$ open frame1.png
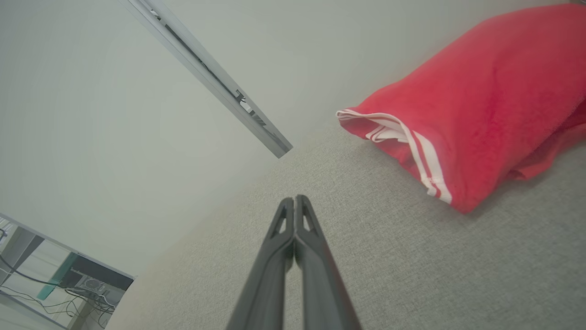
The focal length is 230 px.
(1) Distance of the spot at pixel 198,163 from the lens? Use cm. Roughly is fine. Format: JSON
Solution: {"result_cm": 81}
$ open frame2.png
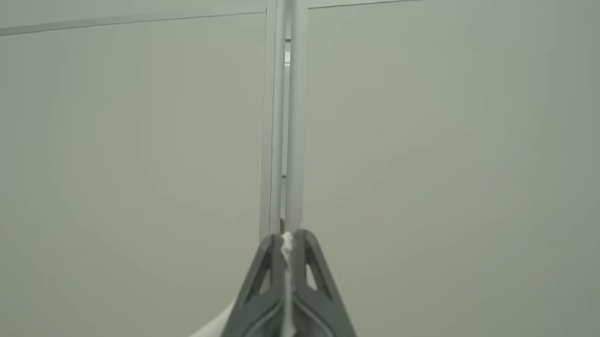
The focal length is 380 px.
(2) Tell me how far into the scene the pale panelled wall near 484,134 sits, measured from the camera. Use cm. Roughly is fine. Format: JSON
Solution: {"result_cm": 52}
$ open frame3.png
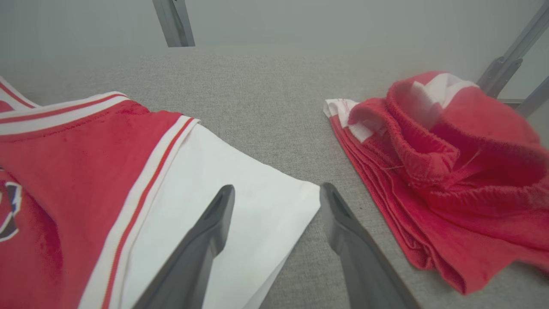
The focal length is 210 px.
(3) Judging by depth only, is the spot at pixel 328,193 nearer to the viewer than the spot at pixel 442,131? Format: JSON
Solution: {"result": true}
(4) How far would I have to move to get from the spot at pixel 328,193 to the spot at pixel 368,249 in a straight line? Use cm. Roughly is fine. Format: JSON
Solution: {"result_cm": 3}
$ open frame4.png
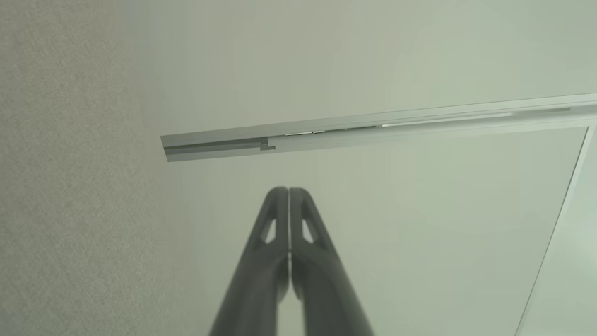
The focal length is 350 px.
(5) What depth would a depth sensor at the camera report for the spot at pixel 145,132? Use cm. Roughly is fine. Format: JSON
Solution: {"result_cm": 35}
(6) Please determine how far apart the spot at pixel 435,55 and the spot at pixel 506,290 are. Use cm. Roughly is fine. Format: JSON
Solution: {"result_cm": 75}
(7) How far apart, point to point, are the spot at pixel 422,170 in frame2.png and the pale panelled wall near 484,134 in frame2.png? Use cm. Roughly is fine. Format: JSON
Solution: {"result_cm": 9}
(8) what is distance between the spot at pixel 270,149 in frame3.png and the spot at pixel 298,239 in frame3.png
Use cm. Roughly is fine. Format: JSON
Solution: {"result_cm": 7}
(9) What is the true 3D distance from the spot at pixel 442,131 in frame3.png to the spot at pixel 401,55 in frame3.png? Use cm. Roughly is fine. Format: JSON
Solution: {"result_cm": 23}
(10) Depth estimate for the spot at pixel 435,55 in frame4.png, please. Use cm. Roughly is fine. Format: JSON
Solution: {"result_cm": 71}
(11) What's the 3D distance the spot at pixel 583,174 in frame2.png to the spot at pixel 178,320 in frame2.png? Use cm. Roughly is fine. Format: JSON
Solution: {"result_cm": 59}
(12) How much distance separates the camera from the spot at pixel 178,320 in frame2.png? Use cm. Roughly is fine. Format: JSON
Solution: {"result_cm": 55}
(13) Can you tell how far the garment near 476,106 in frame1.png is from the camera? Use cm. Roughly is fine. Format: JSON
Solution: {"result_cm": 17}
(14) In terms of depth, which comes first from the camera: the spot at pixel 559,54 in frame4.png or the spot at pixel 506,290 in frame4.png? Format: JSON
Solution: {"result": "spot at pixel 559,54 in frame4.png"}
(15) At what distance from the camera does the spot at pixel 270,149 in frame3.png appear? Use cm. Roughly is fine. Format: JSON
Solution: {"result_cm": 17}
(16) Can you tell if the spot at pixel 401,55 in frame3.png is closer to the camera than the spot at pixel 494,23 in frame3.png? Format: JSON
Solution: {"result": true}
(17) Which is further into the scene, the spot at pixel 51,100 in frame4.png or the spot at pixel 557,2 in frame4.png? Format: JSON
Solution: {"result": "spot at pixel 557,2 in frame4.png"}
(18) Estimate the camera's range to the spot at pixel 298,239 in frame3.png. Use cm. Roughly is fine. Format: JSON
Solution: {"result_cm": 13}
